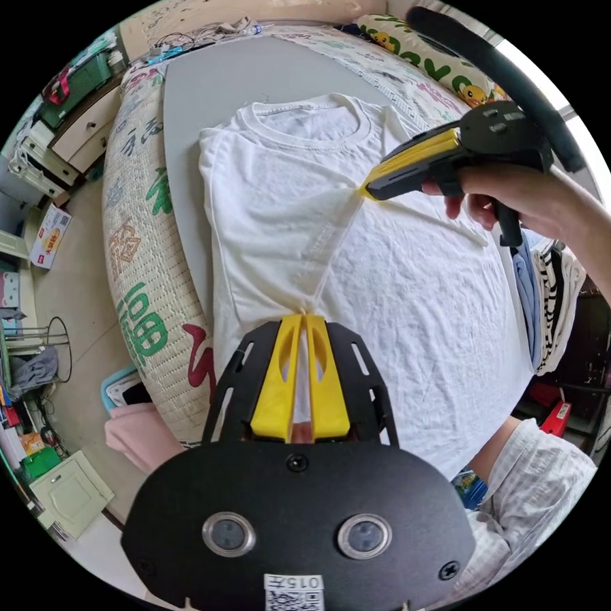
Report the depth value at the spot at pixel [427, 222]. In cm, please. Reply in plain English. The spot at pixel [427, 222] has a depth from the camera of 25.7 cm.
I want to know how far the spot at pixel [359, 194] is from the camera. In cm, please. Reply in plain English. From where the picture was taken, the spot at pixel [359, 194] is about 24.5 cm away.
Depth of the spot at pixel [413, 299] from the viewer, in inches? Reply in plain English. The camera sees the spot at pixel [413, 299] at a depth of 9.6 in.
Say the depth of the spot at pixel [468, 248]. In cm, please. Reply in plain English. Looking through the camera, the spot at pixel [468, 248] is about 26.4 cm away.
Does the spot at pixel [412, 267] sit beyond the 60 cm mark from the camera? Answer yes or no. no
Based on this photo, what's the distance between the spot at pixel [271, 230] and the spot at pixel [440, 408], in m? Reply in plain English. The Euclidean distance from the spot at pixel [271, 230] to the spot at pixel [440, 408] measures 0.369 m.
